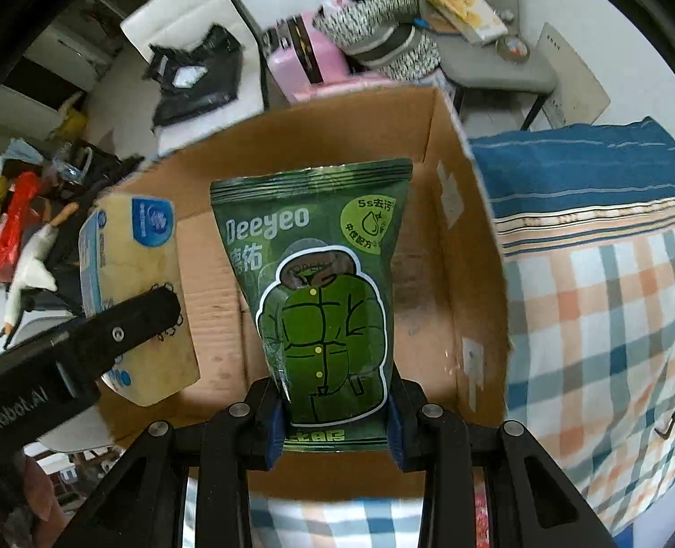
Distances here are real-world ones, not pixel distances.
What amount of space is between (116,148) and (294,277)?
2.395 m

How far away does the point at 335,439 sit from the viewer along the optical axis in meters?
0.084

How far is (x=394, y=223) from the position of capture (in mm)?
84

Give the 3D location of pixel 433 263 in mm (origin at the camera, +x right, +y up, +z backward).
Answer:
(78, 9, -216)

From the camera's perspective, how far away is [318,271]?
0.082 m

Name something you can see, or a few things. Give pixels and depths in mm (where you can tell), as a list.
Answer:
- checked cloth (606,305)
- green Deeyeo wipes pack (324,287): 82 mm

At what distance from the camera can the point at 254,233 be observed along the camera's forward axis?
0.266ft

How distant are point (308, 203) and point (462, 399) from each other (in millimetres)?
195

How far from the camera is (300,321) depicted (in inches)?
3.25

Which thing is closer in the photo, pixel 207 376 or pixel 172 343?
pixel 172 343

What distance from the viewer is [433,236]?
219 millimetres

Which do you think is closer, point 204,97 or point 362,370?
point 362,370

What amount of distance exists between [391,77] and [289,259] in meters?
0.809

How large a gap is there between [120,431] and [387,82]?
94.4cm

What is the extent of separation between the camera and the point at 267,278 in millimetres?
82

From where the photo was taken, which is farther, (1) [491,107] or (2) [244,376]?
(1) [491,107]

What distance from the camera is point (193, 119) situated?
0.692 metres

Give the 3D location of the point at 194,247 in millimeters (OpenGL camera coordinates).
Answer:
(-158, 31, -276)
